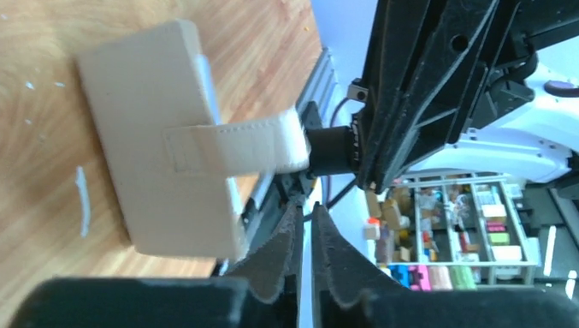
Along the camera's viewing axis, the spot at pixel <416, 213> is 495.0 centimeters out.
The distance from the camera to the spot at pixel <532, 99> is 31.5 centimeters.
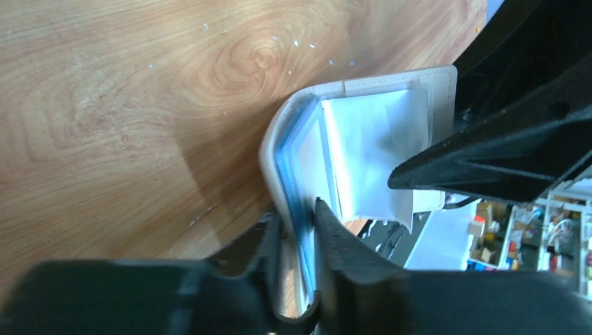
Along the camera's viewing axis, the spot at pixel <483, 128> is 14.2 centimeters out.
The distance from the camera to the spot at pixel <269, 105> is 15.4 centimeters.
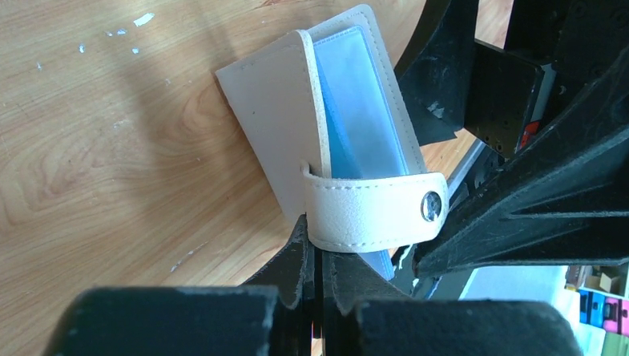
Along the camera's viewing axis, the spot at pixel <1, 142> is 11.3 centimeters out.
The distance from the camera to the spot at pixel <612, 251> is 12.2 centimeters.
